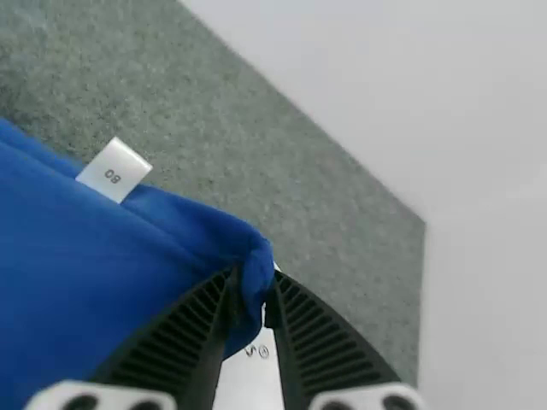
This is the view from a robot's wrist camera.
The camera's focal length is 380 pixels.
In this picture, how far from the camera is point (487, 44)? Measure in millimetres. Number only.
467
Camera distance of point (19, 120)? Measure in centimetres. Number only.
31
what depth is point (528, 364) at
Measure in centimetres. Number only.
49
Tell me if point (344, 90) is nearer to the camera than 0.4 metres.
No.
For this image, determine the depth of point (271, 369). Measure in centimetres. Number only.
36
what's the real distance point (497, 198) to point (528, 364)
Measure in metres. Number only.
0.27
